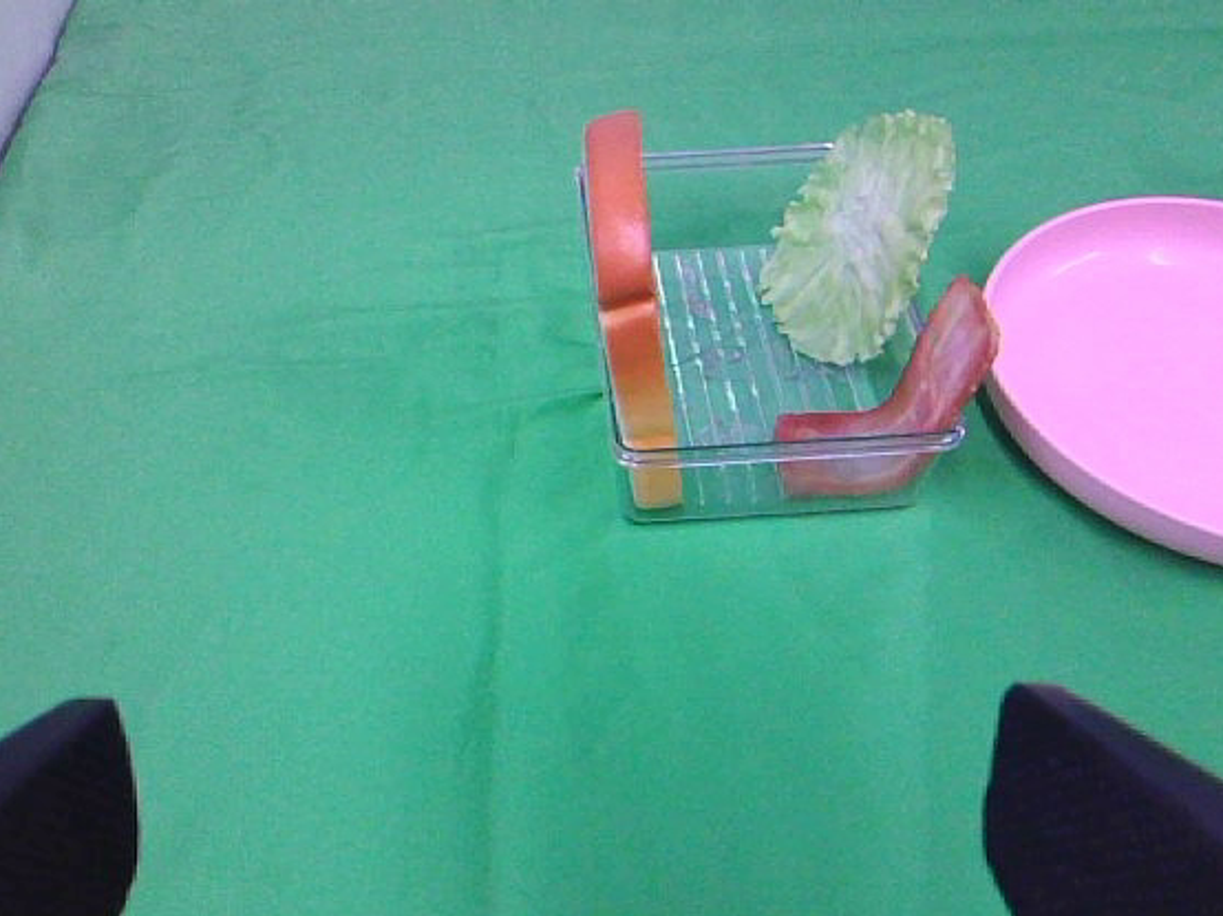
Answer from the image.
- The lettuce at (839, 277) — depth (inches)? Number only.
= 19.6
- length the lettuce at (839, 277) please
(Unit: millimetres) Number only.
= 108
